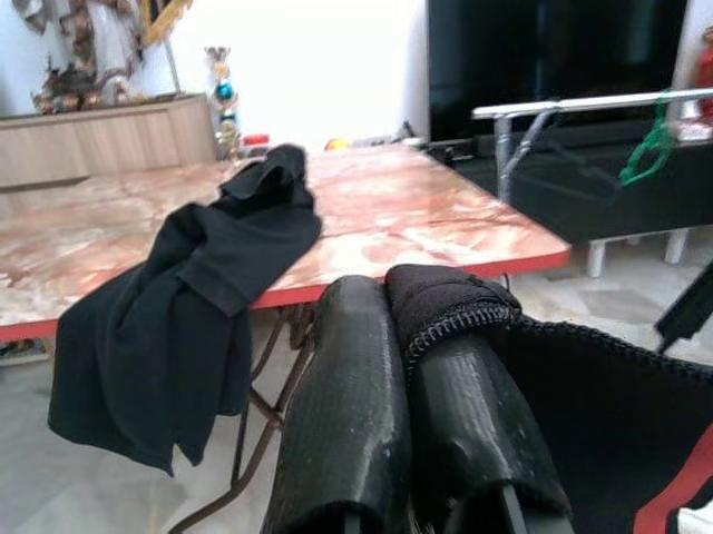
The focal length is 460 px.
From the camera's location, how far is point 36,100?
1.186 metres

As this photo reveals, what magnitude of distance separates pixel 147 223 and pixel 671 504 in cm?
77.6

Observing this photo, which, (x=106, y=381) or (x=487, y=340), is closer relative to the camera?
(x=487, y=340)

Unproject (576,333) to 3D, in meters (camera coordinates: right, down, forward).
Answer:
(0.035, 0.011, 0.074)

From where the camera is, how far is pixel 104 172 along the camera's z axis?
1238 millimetres

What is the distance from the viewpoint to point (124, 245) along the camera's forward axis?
644 mm

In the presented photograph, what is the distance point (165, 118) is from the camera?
120.0 cm

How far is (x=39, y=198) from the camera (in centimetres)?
124.2

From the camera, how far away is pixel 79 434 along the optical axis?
0.488 meters

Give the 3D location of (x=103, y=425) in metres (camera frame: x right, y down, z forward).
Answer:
(-0.274, 0.169, 0.482)

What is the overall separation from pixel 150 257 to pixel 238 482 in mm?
642

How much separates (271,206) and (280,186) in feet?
0.092

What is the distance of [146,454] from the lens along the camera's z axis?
500 mm

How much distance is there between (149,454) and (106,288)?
0.188 meters

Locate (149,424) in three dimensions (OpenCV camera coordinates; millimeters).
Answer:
(-219, 165, 473)

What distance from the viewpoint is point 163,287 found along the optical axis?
45.1 cm

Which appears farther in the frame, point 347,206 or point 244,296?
point 347,206

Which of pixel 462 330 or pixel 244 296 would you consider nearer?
pixel 462 330

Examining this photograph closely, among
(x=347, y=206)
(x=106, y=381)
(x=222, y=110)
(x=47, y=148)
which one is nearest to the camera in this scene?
(x=106, y=381)

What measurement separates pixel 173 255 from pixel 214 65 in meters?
1.424

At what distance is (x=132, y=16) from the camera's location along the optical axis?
1506 millimetres

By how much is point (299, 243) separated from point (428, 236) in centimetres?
15.9

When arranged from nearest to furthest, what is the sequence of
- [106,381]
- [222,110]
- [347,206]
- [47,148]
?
[106,381] < [347,206] < [47,148] < [222,110]
